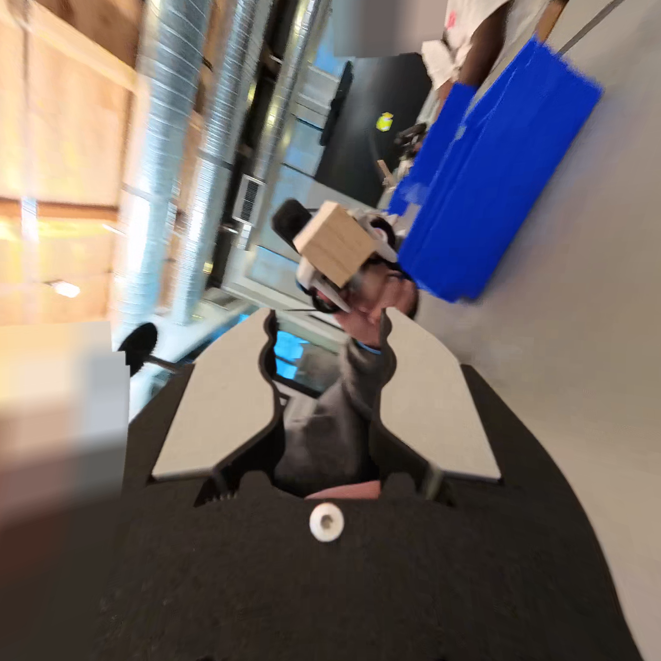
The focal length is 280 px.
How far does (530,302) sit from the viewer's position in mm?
278

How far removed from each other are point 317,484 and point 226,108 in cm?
363.1

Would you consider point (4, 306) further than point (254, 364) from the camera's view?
Yes

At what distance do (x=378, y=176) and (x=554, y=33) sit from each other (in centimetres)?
346.3

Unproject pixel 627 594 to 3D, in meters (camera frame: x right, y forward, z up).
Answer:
(0.137, 0.128, -0.122)

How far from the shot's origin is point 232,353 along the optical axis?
0.095 metres

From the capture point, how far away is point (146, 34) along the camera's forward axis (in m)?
2.077

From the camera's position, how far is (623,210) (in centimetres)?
22.0

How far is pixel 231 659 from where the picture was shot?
0.118 ft

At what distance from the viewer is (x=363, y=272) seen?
11.44 inches

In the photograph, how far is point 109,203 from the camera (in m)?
2.898

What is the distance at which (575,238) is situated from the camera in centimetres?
25.8

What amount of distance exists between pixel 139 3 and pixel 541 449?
3993 millimetres

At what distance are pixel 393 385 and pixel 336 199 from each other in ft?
17.345

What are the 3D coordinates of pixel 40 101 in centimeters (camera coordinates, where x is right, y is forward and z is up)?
(-211.0, 202.0, 167.1)

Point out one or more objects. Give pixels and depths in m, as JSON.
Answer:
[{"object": "cube", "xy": [334, 243], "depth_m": 0.181}, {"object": "blue bin", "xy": [483, 179], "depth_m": 0.338}]

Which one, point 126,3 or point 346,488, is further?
point 126,3

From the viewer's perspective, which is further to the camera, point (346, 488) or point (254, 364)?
point (346, 488)
